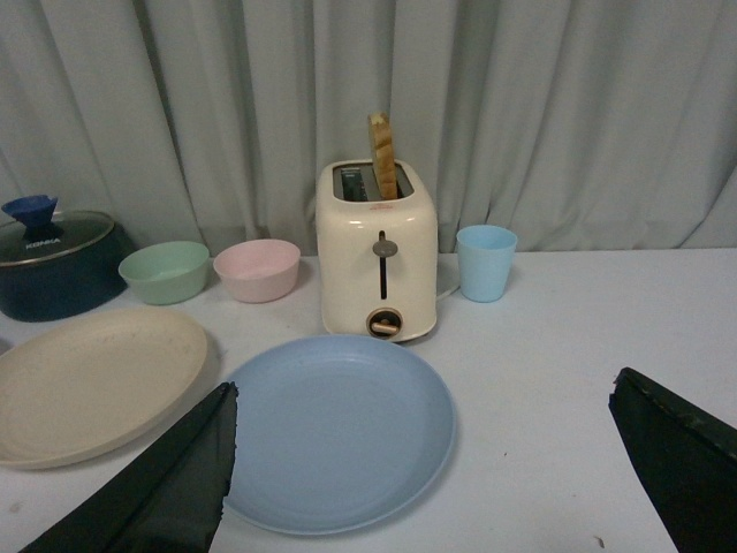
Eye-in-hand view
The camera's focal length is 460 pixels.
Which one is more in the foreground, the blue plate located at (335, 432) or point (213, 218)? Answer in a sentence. Comparing the blue plate located at (335, 432) with point (213, 218), the nearer to the camera is the blue plate located at (335, 432).
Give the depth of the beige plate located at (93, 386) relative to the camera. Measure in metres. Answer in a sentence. The beige plate located at (93, 386) is at a depth of 0.476 metres.
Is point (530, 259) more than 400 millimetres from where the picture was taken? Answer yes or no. Yes
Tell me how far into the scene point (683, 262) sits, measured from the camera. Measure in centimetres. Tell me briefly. Along the camera's viewing axis, point (683, 262) is 69.4 centimetres out.
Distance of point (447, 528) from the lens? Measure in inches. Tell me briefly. The camera sees point (447, 528) at a depth of 13.5 inches.
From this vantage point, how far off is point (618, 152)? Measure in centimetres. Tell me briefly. The depth of point (618, 152) is 62.6 centimetres.
